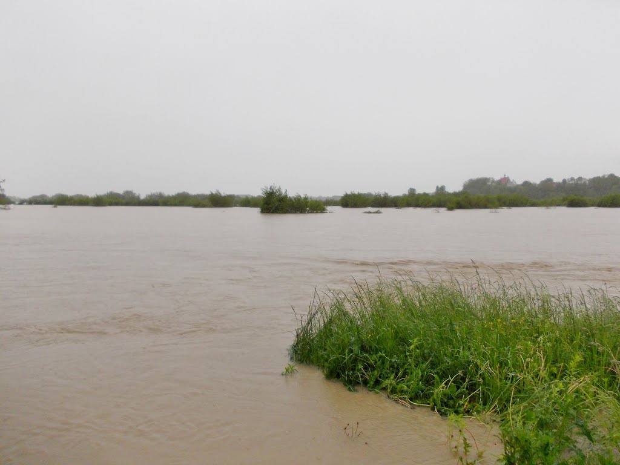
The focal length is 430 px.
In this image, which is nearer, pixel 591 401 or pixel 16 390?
pixel 591 401

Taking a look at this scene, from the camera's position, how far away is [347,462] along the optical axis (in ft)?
11.2

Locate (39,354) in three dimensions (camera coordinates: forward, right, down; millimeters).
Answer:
(5949, -3783, 1707)

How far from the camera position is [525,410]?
354 cm

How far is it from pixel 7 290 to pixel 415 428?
33.5 feet

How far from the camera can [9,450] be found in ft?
11.7

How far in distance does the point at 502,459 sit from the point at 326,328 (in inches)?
116

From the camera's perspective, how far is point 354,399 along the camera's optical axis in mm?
4465

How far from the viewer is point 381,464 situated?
337cm

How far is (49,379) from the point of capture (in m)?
5.05

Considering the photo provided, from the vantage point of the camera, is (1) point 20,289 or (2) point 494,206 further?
(2) point 494,206

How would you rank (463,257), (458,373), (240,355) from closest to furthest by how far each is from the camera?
1. (458,373)
2. (240,355)
3. (463,257)

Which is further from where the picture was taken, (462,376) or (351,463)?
(462,376)

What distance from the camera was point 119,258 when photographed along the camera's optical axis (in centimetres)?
1551

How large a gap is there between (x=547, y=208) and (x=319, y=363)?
226ft

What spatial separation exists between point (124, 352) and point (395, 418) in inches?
157

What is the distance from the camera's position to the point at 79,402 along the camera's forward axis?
447 centimetres

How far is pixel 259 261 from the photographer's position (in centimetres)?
1517

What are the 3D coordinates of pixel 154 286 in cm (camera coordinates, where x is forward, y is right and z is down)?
(1081, -395, 136)

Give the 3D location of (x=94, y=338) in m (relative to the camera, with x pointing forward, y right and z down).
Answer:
(6.70, -3.40, 1.67)

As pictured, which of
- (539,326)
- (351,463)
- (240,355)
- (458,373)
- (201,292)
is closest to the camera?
(351,463)

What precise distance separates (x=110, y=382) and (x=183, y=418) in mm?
1381

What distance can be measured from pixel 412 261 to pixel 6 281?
476 inches
